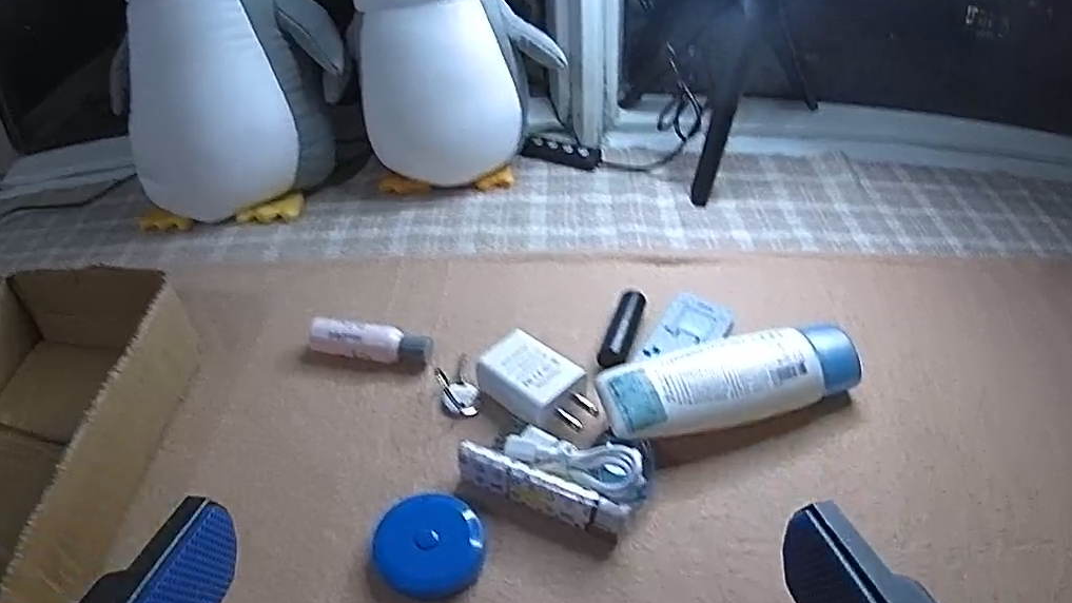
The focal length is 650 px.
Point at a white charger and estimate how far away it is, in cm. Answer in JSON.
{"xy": [534, 378], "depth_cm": 32.2}
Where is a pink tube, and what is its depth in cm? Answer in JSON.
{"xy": [366, 342], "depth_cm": 35.8}
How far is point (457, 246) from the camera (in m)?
0.45
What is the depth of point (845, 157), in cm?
52.0
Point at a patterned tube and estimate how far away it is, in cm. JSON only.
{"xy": [543, 498], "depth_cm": 28.0}
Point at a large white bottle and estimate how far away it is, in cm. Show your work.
Location: (727, 378)
Edge pixels: (719, 339), (740, 426)
Span in the image = sqrt((740 - 719)^2 + (426 - 339)^2) = 89 px
Physical span: about 4.4 cm
Distance from the camera = focal length * physical span / span in the image = 650 * 4.4 / 89 = 32.1 cm
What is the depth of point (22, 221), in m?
0.54
